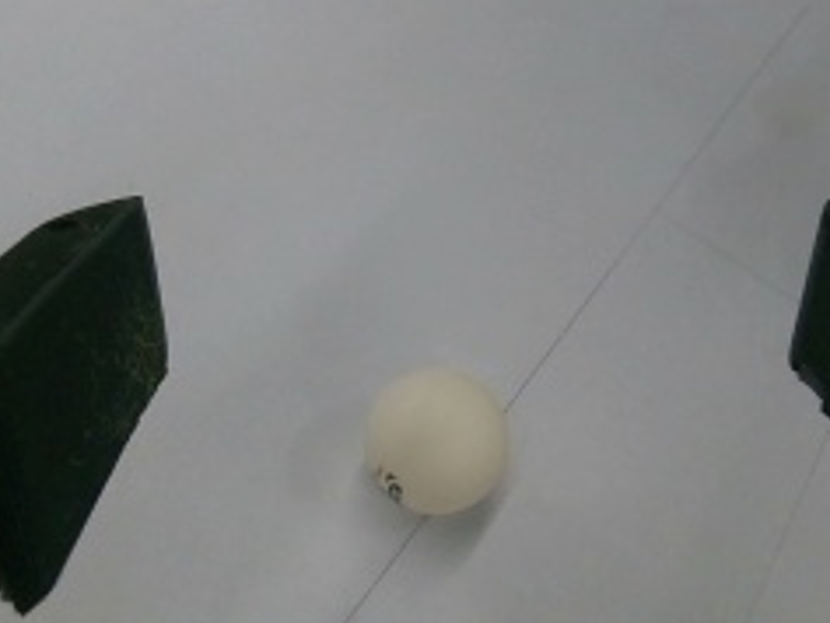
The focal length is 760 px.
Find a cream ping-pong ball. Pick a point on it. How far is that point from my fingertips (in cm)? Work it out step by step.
Where the fingertips would meet: pixel (463, 271), depth ≈ 10.8 cm
Cream ping-pong ball: pixel (439, 428), depth ≈ 19.6 cm
Forward = object depth − fingertip depth = 19.6 − 10.8 = 8.8 cm
Right of the fingertips ≈ -0.2 cm
Down from the fingertips ≈ 3.7 cm
Distance = √(forward² + right² + down²) = √(8.8² + (-0.2)² + 3.7²) = 9.5 cm
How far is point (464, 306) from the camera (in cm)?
26.3
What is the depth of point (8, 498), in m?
0.07
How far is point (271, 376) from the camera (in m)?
0.24
